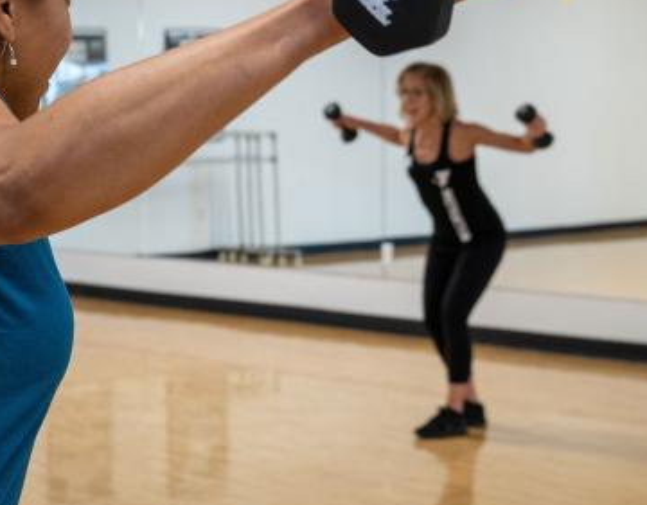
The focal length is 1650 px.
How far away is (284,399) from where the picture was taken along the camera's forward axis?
299 inches

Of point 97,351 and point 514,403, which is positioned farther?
point 97,351

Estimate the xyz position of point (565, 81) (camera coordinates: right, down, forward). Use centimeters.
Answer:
(132, -94, 914)

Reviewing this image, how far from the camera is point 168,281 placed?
11124 mm

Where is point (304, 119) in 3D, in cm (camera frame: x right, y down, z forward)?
(-12, -86, 1060)

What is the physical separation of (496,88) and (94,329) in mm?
2819

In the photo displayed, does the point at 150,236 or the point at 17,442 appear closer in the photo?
the point at 17,442

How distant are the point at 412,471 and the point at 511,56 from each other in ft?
12.8

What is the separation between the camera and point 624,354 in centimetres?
860

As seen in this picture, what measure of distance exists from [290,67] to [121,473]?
511cm

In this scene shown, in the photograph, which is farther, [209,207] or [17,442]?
[209,207]

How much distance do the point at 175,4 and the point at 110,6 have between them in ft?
2.02

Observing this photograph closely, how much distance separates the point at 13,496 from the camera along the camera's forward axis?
129 cm

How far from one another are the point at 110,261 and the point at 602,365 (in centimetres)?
424

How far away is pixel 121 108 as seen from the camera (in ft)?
3.35

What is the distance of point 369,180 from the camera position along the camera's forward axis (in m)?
10.1

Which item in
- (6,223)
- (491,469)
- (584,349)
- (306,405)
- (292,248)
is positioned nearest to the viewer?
(6,223)

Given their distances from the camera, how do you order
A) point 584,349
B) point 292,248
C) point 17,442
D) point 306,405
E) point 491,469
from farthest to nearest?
point 292,248, point 584,349, point 306,405, point 491,469, point 17,442

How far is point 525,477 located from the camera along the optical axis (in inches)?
237

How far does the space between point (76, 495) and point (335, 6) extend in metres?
4.84

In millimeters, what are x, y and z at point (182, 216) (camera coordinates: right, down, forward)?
(-963, -245, 11230)

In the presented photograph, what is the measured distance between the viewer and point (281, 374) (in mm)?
8298

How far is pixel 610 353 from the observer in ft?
28.4
